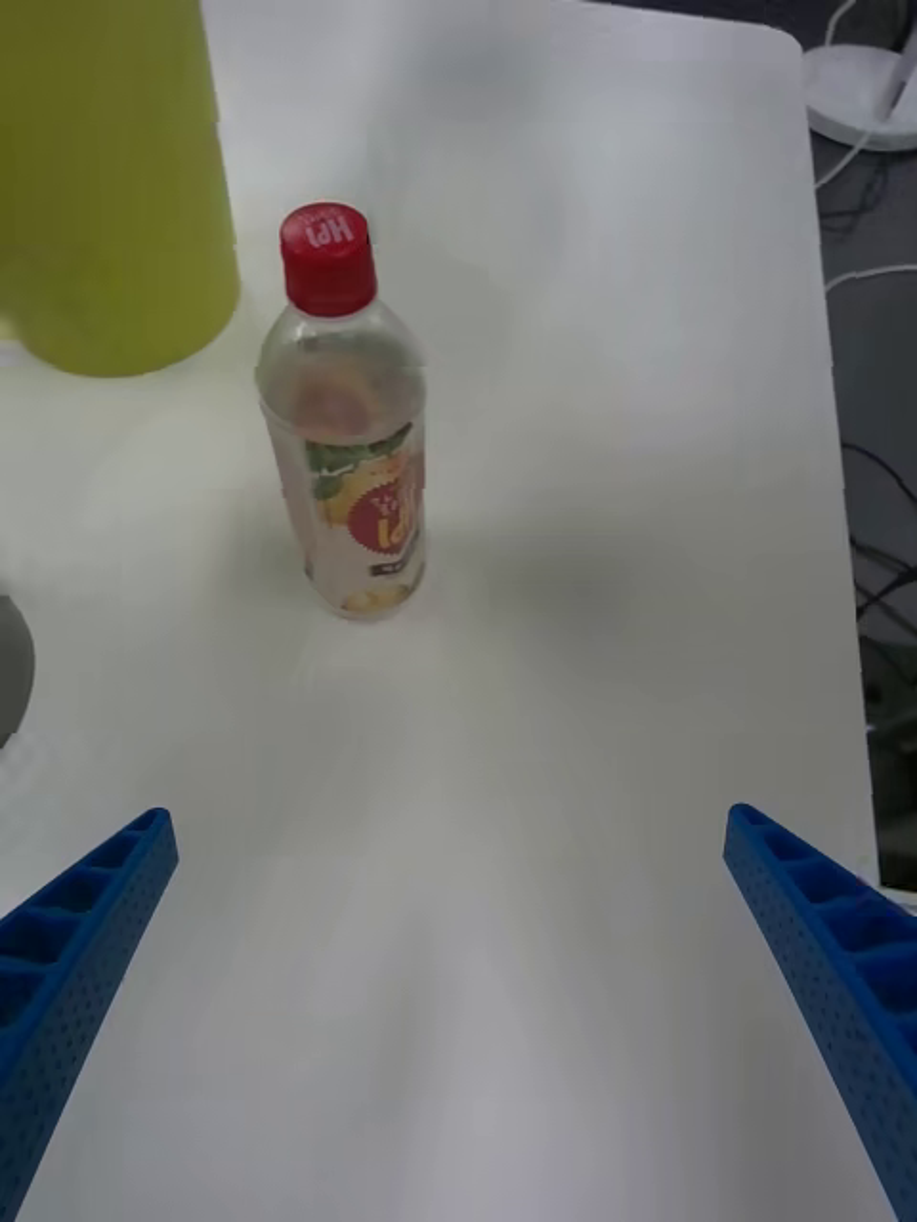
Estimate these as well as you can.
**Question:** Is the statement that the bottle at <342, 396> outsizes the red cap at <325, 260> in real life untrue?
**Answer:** No.

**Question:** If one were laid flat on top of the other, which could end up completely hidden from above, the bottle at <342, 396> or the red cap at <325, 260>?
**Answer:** The red cap.

